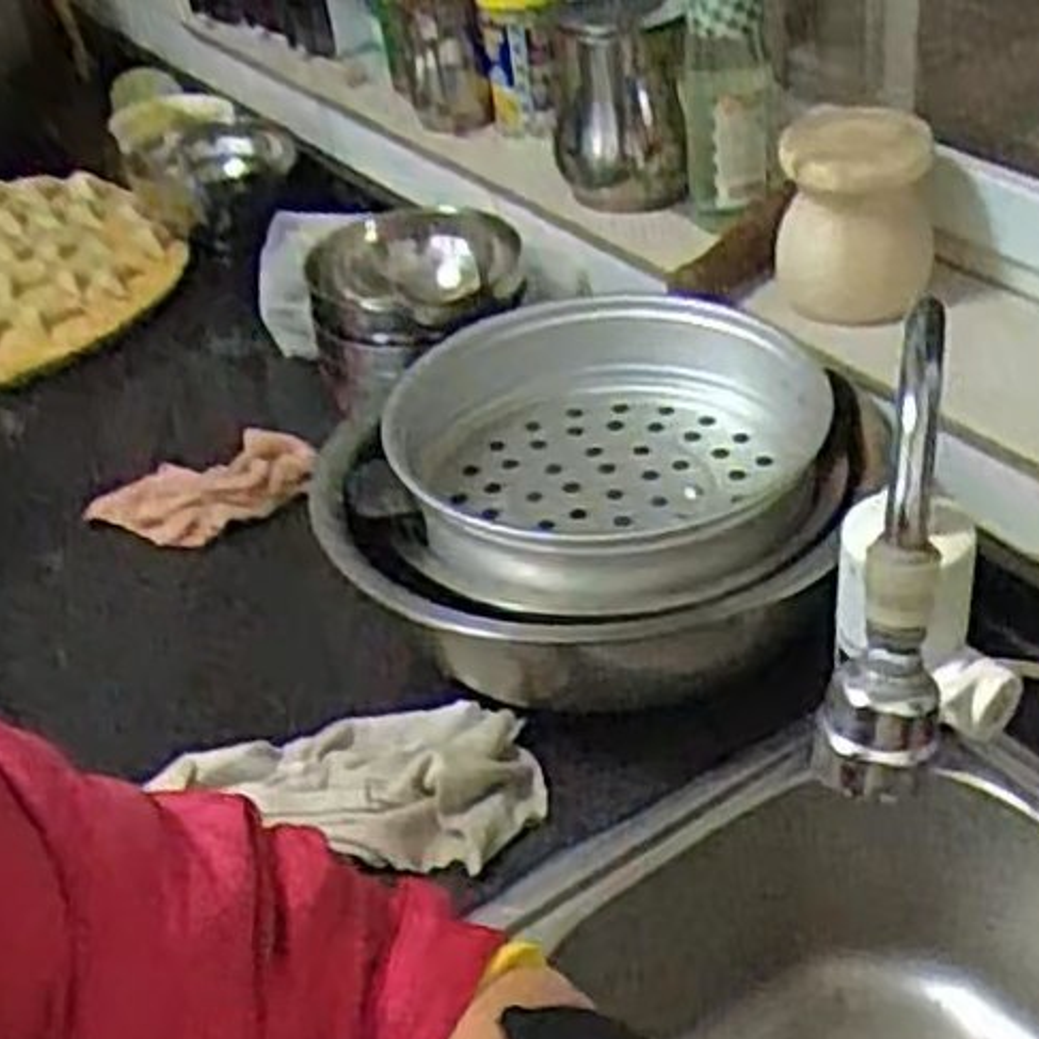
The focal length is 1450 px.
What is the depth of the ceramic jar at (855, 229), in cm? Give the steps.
Endpoints: (855, 106), (855, 326)
True size ≈ 14.5 cm
Size in the image = 326 - 106 = 220 px
Depth = focal length * true size / size in the image = 1450 * 14.5 / 220 = 95.6 cm
